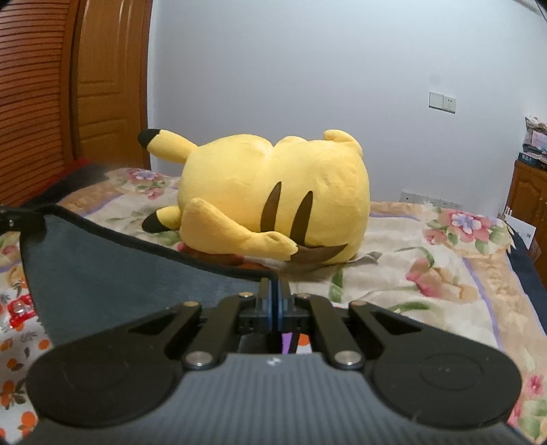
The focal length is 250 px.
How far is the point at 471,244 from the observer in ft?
1.732

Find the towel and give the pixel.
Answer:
(113, 280)

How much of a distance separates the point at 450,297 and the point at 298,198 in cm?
34.2

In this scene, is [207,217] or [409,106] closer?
[207,217]

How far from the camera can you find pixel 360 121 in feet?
4.207

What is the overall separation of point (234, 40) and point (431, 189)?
1516 mm

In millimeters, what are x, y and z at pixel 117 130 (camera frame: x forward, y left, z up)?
(1403, 1076, 648)

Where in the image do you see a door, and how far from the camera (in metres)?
(105, 85), 1.186 metres

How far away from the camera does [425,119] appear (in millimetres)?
1146

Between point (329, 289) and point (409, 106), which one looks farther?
point (409, 106)

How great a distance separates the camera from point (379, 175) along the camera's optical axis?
53.91 inches

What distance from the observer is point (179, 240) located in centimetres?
51.7

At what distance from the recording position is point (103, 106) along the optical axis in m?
1.231

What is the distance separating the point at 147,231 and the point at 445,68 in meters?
1.602

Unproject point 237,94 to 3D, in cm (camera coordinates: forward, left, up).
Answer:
(142.8, 23.2, 81.8)

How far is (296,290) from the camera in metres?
0.420

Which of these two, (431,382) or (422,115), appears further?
(422,115)

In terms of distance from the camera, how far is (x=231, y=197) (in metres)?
0.435

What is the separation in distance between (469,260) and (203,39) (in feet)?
6.023
